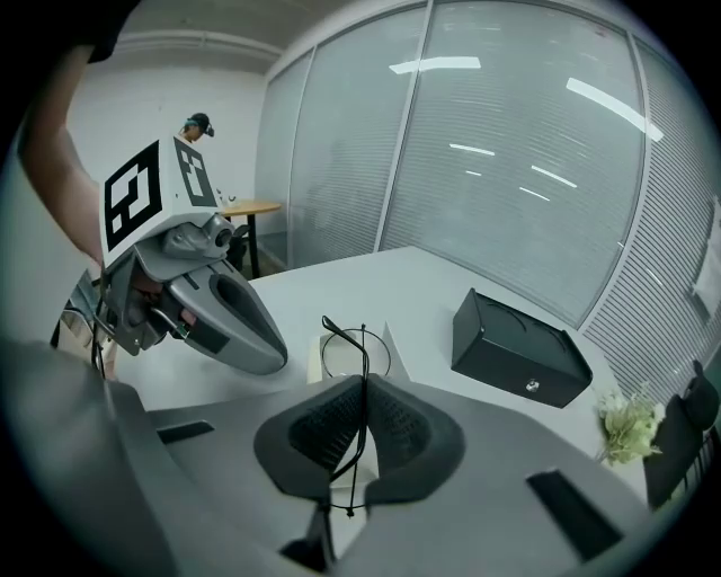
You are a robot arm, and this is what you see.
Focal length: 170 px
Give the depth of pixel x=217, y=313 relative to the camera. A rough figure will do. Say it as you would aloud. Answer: nine centimetres
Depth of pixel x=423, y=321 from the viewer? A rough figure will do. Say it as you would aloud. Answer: thirty-two centimetres
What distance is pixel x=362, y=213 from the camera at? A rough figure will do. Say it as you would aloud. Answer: one hundred three centimetres
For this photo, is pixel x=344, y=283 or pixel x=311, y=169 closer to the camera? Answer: pixel x=344, y=283
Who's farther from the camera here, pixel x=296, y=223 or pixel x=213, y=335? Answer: pixel x=296, y=223
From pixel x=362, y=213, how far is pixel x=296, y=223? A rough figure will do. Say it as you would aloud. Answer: eighty-three centimetres
